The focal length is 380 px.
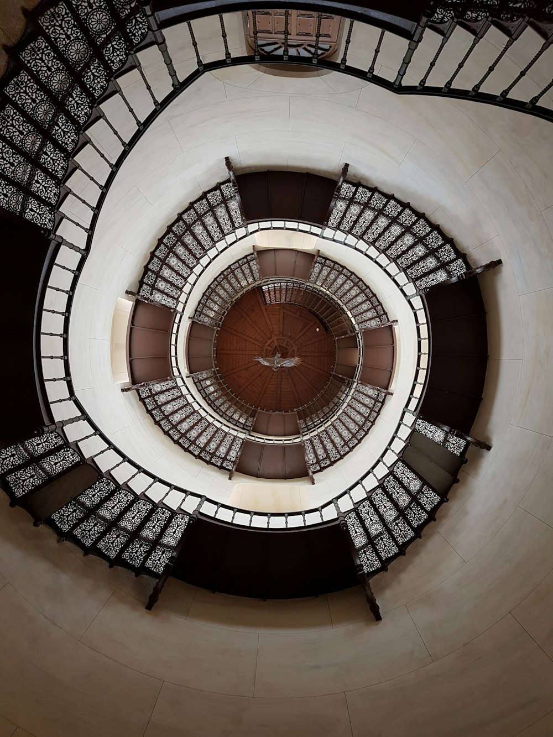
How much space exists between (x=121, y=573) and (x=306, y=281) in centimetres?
908

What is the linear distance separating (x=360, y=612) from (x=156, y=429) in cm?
669

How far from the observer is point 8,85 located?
4355mm

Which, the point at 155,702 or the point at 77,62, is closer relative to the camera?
the point at 77,62

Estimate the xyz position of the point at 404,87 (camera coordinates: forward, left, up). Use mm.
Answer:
(4445, -1479, 3251)

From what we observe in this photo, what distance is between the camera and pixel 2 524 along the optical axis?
20.0 feet

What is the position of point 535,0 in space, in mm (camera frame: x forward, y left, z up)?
(3576, -2402, 3417)

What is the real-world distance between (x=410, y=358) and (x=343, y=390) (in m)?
4.01

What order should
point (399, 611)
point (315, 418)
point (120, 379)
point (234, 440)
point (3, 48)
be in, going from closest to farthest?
1. point (3, 48)
2. point (399, 611)
3. point (120, 379)
4. point (234, 440)
5. point (315, 418)

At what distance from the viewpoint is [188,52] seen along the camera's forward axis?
17.6 feet

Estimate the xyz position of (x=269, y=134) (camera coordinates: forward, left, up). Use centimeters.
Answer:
(731, 13, 445)

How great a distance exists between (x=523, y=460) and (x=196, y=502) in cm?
659

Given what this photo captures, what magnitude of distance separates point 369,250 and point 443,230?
1755mm

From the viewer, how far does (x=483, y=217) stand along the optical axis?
22.1 feet

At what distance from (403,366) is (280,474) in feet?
15.8

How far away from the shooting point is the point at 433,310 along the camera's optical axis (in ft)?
26.2

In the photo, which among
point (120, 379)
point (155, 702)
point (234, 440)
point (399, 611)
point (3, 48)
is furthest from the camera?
point (234, 440)

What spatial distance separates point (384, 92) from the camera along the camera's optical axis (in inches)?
235

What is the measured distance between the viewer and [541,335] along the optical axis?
20.6 feet

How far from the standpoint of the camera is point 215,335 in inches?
514

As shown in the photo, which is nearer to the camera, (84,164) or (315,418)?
(84,164)

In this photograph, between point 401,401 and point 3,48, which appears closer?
point 3,48

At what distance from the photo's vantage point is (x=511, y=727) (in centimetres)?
568
